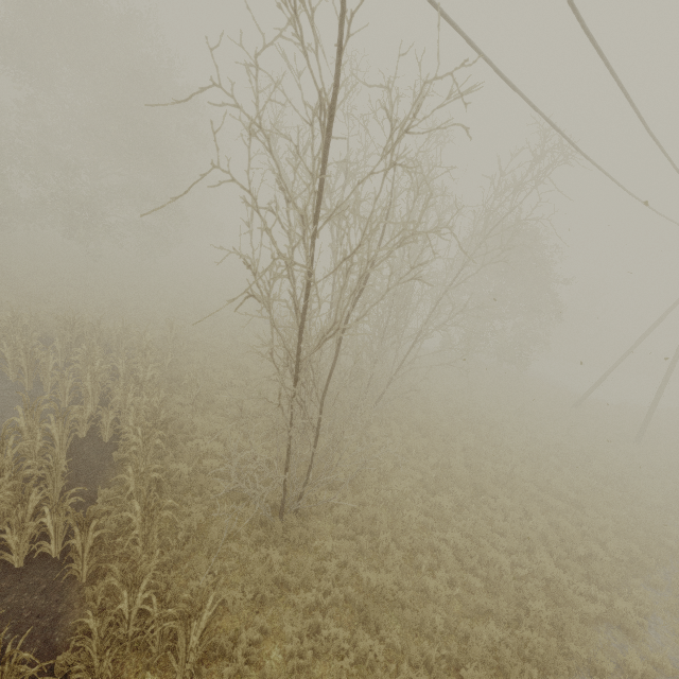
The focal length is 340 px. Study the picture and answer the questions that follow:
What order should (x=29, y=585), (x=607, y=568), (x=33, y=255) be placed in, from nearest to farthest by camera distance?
1. (x=29, y=585)
2. (x=607, y=568)
3. (x=33, y=255)

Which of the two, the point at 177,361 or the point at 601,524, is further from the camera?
the point at 177,361

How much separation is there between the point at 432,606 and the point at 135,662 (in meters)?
5.51

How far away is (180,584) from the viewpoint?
683cm

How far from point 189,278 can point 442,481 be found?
1109 inches

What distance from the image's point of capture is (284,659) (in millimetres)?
6082

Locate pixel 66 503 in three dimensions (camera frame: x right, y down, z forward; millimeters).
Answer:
(-5290, 3174, 6574)

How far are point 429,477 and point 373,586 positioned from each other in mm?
4858

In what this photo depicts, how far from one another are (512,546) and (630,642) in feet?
9.15

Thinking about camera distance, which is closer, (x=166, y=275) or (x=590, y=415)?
(x=590, y=415)

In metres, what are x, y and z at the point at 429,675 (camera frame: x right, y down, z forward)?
(1.69, 6.34, 6.41)

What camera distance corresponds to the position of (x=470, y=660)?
647 centimetres

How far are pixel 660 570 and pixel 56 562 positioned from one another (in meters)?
16.1

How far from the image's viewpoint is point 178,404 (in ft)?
38.3

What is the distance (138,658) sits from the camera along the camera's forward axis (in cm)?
560

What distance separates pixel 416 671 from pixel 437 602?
4.85ft

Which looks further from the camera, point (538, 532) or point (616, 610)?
point (538, 532)

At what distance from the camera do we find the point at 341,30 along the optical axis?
9.87 feet

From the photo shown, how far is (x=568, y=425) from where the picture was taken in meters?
19.2

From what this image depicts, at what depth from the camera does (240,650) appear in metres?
5.82

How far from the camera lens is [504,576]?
8.55 meters

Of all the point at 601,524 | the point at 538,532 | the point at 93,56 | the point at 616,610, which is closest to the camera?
the point at 616,610
